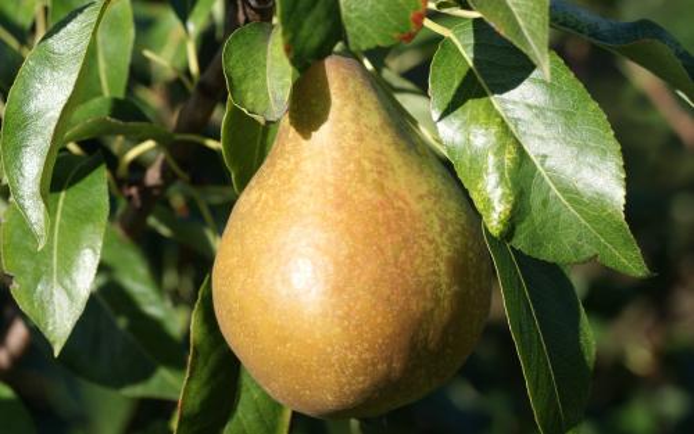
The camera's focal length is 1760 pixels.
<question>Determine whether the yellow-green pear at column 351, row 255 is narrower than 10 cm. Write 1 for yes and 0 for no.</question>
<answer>1</answer>
